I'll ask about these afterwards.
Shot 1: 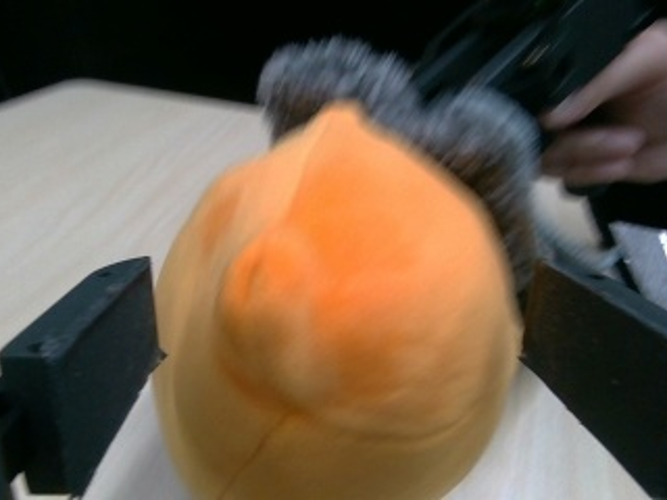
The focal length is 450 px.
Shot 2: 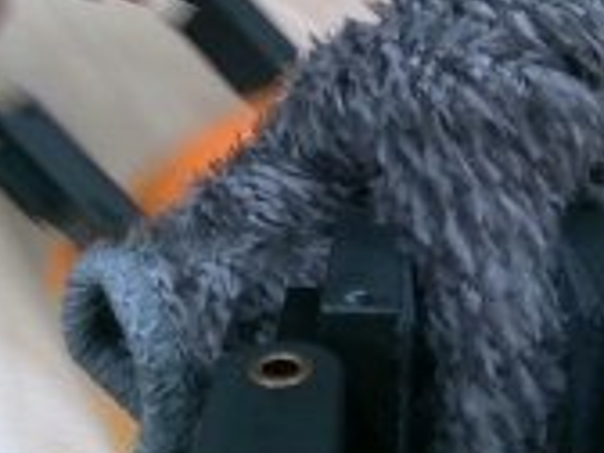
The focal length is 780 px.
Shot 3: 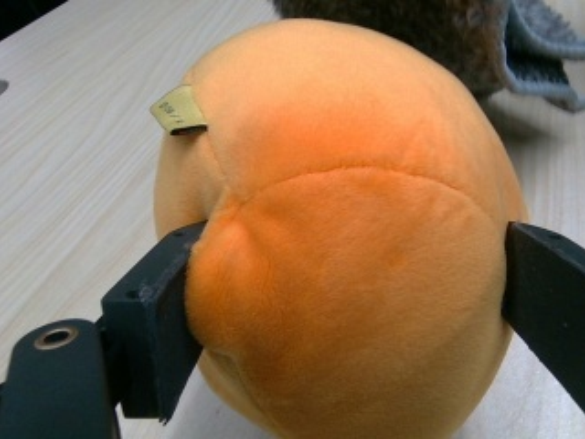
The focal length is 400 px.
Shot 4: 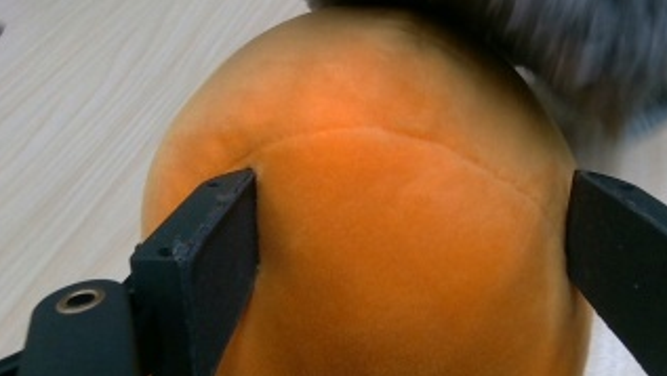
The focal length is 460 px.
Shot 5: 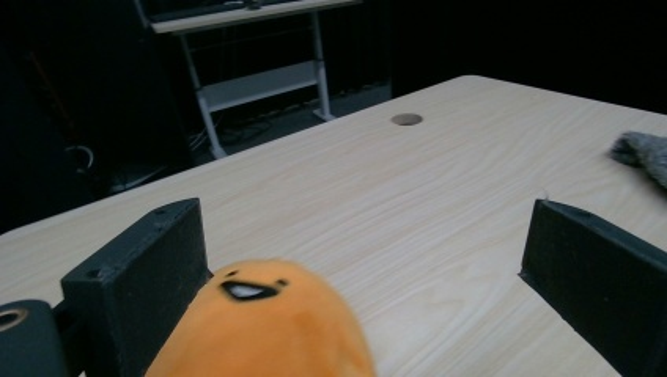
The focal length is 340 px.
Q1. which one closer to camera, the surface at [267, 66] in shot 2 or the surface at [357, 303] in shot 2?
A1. the surface at [357, 303] in shot 2

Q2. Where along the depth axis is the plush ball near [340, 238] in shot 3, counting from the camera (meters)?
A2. 0.070 metres

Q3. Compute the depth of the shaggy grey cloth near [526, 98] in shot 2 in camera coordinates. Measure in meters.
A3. 0.080 metres

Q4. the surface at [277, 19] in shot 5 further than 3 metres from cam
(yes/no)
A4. no

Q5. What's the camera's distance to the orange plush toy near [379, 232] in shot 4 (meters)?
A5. 0.082 metres

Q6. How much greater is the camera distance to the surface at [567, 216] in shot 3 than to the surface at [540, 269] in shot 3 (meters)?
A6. 0.099 metres

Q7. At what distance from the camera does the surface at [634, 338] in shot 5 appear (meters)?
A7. 0.065 metres

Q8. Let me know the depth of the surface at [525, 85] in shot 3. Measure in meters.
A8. 0.165 metres

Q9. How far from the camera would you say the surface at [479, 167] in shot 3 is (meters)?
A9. 0.079 metres

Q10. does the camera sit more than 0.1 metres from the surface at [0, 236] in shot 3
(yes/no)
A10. yes

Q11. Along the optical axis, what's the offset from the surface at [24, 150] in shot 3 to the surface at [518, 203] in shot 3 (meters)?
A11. -0.206 metres

